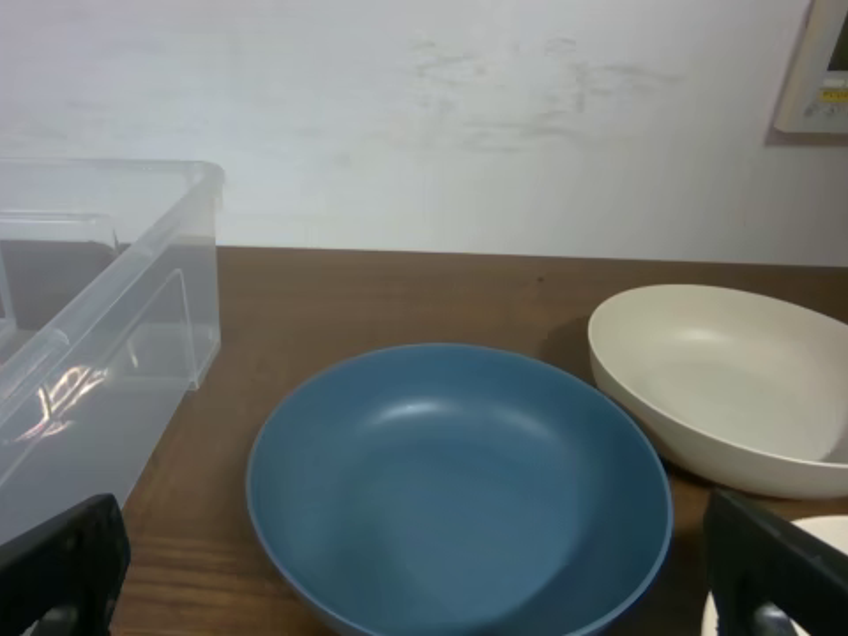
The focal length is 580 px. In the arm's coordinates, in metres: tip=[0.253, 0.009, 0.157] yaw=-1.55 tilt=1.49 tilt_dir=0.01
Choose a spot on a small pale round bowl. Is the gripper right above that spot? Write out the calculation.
Small pale round bowl: at (778, 403)
Spot straight below the gripper: below the picture
Offset right in the picture ≈ 0.268 m
Offset up in the picture ≈ 0.255 m
Picture right, in the arm's axes = (cos(yaw), sin(yaw)) = (cos(-1.55), sin(-1.55)) = (0.021, -1.000)
Picture up, in the arm's axes = (-sin(yaw), cos(yaw)) = (1.000, 0.021)
Move = offset right × picture right + offset up × picture up = 0.268 × (0.021, -1.000) + 0.255 × (1.000, 0.021) = (0.261, -0.263) m
New position = tip + move = (0.253, 0.009) + (0.261, -0.263) = (0.514, -0.254) m
Length of the move = √(0.261² + (-0.263)²) = 0.371 m
Lined up (within 0.02 m)? 0.371 ≥ 0.02, so no
